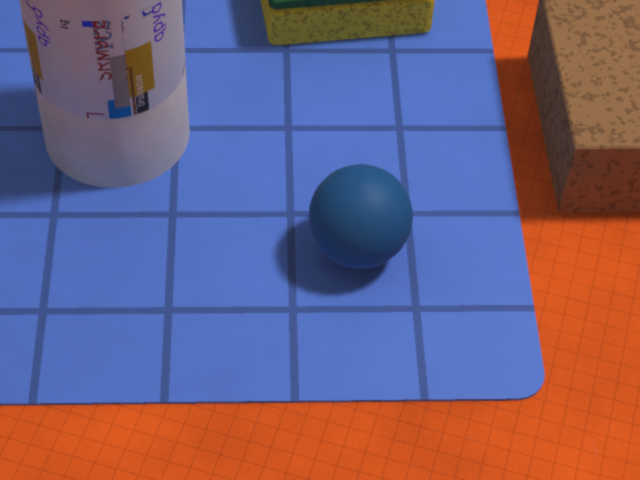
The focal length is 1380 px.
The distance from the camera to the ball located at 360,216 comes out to 507 mm.
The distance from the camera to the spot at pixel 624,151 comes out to 530 mm.
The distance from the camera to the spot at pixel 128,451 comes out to 484 mm.
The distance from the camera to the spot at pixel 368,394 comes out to 500 mm.
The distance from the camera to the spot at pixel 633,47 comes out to 563 mm.
